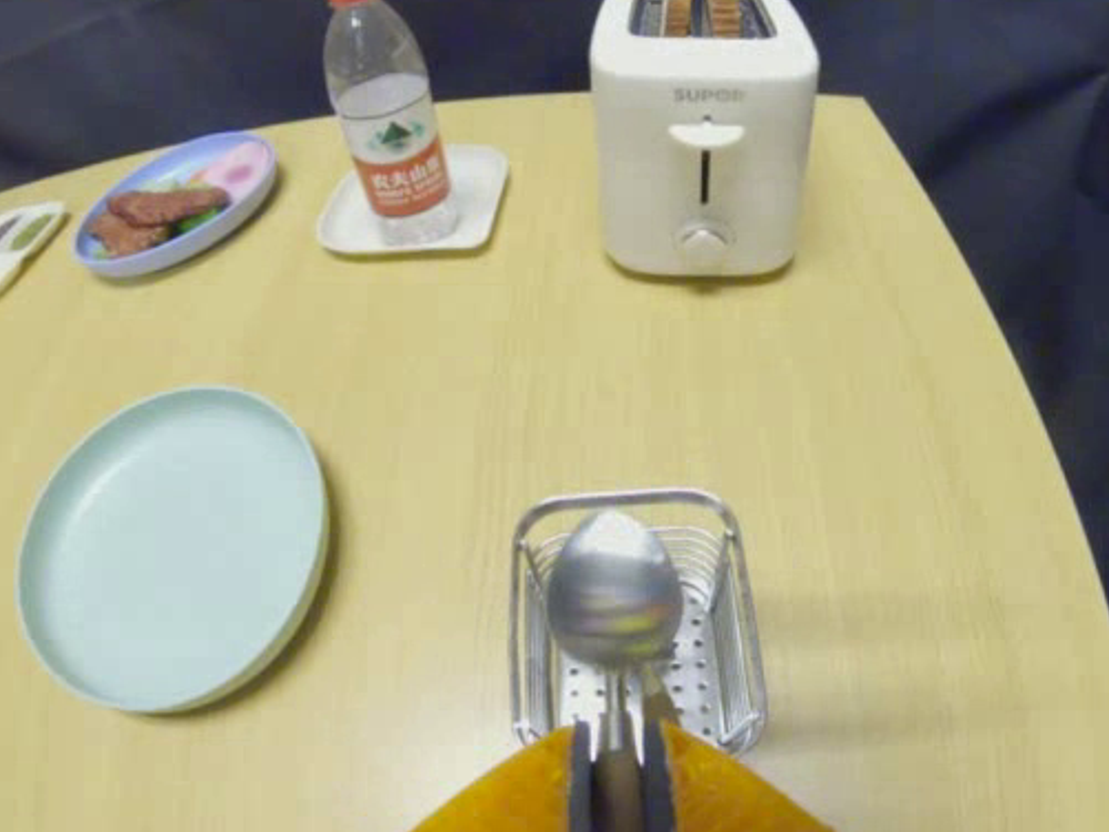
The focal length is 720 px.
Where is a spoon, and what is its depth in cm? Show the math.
Location: (618, 587)
Endpoints: (549, 569), (683, 614)
Apparent size = √((683 - 549)² + (614 - 569)²) = 141 px
Real size ≈ 3.7 cm
Depth = focal length · real size / apparent size = 720 · 3.7 / 141 = 18.9 cm
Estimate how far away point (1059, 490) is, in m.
0.341
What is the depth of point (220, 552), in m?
0.323
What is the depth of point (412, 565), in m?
0.328
